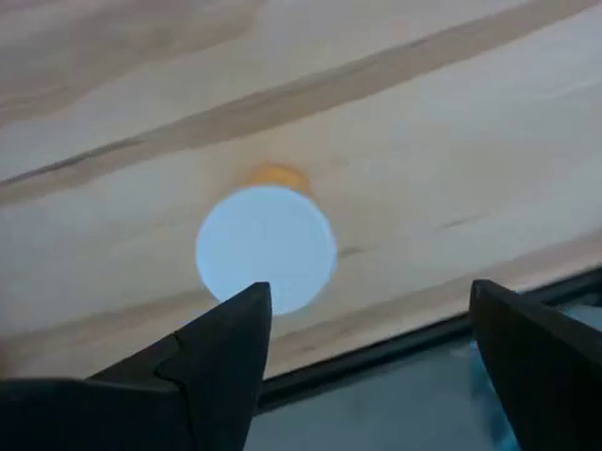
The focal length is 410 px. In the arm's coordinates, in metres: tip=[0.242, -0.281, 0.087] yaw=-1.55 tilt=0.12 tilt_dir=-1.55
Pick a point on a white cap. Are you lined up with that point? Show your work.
White cap: at (264, 239)
Spot straight below the gripper: (331, 204)
Error right in the image: about -0.030 m
Error up in the image: about 0.008 m (measured parallel to the ground, though from here the point appears below the landing spot)
Image right, in the arm's axes = (cos(yaw), sin(yaw)) = (cos(-1.55), sin(-1.55)) = (0.021, -1.000)
Image up, in the arm's axes = (-sin(yaw), cos(yaw)) = (1.000, 0.021)
Move = error right * image right + error up * image up = -0.030 * (0.021, -1.000) + 0.008 * (1.000, 0.021) = (0.007, 0.030) m
Goal = tip + move = (0.242, -0.281) + (0.007, 0.030) = (0.249, -0.251) m
Length of the move = sqrt(0.007^2 + 0.030^2) = 0.031 m
Lined up (within 0.02 m)? 0.031 >= 0.02, so no
